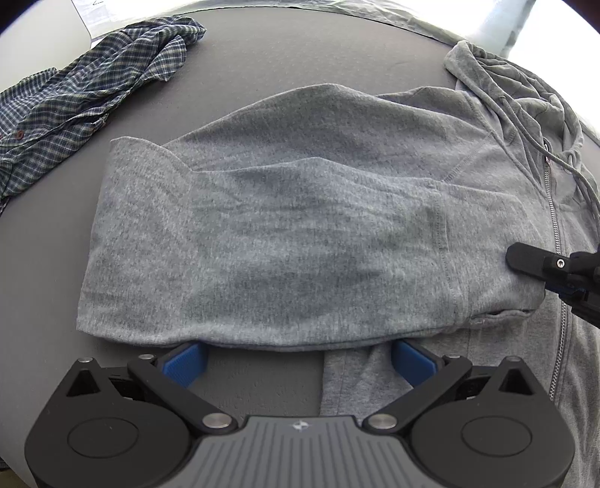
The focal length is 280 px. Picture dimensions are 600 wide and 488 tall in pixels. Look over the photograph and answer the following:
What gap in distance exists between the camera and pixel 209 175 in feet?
0.607

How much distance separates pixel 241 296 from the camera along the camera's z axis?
155mm

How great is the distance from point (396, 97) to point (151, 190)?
0.222m

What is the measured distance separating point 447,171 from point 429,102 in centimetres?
9.2

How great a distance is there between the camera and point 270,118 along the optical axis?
192 millimetres

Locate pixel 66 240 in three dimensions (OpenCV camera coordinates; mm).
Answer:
(-198, -29, 175)

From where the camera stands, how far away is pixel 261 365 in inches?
5.93

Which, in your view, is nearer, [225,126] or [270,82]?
[225,126]

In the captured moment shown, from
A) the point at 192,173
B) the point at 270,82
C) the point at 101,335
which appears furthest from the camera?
the point at 270,82

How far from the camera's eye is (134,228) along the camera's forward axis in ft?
0.493

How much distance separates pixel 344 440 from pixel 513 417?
0.151 feet

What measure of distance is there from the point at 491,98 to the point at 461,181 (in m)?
0.158

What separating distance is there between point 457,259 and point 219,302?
0.472 feet

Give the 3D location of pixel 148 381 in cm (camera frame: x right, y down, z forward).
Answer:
(-4.8, 3.4, 7.6)

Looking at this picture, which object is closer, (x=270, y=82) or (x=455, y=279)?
(x=455, y=279)

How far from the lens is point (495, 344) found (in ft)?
0.483

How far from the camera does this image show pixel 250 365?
150 millimetres

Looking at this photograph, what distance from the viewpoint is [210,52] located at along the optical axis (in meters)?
0.262

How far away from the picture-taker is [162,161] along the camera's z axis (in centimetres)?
16.8

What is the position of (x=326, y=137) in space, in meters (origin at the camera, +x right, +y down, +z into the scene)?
(0.020, -0.102, 0.191)

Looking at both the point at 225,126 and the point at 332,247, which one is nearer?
the point at 332,247

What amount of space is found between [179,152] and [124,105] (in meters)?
0.140

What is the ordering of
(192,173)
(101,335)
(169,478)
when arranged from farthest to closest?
(192,173) → (101,335) → (169,478)
